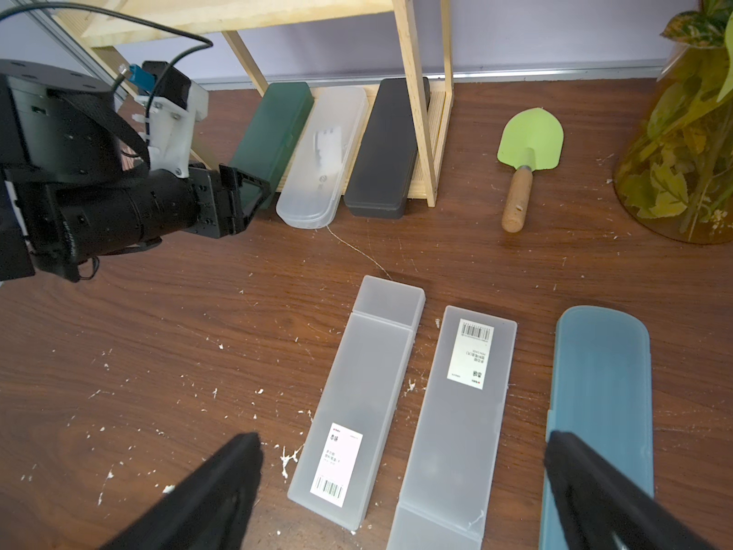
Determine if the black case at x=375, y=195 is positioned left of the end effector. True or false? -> true
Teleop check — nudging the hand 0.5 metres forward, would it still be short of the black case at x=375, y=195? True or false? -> false
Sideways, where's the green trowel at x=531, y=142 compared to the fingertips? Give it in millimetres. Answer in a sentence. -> Lining my fingers up with the green trowel at x=531, y=142 takes a sideways move of 175 millimetres to the right.
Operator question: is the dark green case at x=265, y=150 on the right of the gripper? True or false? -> false
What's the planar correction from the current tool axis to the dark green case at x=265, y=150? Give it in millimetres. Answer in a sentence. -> The gripper should go 183 millimetres to the left and 42 millimetres up.
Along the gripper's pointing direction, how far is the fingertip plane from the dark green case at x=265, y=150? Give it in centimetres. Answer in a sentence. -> Along the gripper's pointing direction, the dark green case at x=265, y=150 lies ahead of the fingertips by 40 centimetres.
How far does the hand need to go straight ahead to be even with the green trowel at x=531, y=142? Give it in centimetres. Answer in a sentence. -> The green trowel at x=531, y=142 lies ahead of the gripper tips, along the gripper axis, by 36 centimetres.
